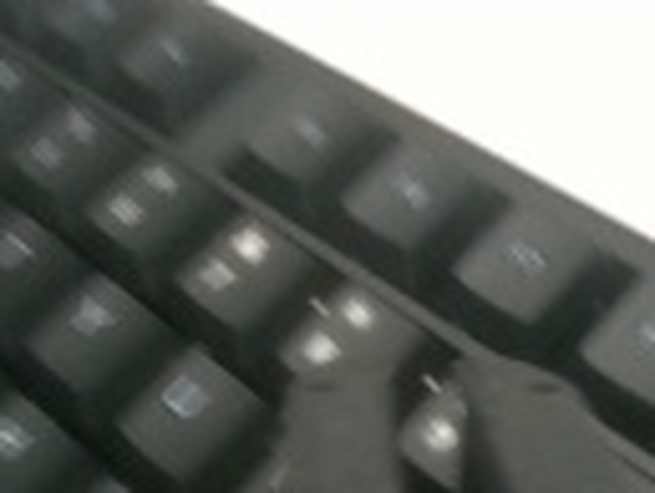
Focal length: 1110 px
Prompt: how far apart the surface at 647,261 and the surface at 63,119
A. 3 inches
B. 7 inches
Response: A

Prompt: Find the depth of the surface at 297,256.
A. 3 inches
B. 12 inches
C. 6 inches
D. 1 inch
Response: C

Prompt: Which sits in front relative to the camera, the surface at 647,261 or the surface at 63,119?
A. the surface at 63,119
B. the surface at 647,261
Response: B

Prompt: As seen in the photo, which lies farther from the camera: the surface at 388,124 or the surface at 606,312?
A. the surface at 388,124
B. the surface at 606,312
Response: A

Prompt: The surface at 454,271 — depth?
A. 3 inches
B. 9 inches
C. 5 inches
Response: C

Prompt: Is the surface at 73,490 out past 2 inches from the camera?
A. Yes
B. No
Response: A

